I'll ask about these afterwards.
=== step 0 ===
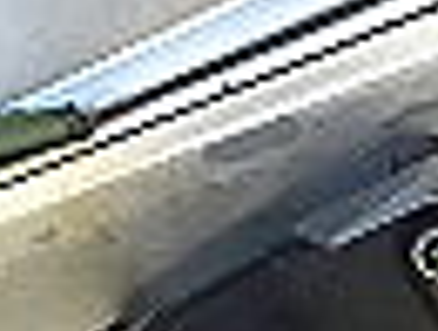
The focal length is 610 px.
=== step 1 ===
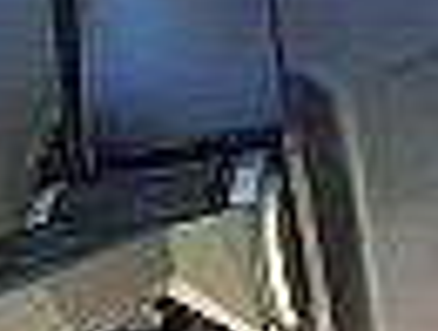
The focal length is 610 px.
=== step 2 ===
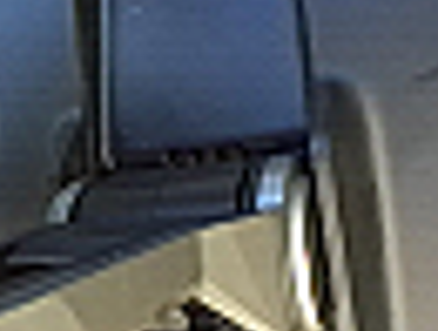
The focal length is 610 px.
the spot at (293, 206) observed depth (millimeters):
389
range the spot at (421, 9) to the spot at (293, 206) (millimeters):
157
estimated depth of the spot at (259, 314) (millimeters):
342
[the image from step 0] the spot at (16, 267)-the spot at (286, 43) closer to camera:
spot at (286, 43)
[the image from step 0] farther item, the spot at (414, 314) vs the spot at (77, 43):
spot at (77, 43)
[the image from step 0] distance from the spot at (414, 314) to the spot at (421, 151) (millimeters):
281
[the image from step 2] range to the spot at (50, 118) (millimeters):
537
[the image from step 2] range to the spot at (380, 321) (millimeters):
426
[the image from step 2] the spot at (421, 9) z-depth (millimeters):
413
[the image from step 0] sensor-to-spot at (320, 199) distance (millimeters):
927
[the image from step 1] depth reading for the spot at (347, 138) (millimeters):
428
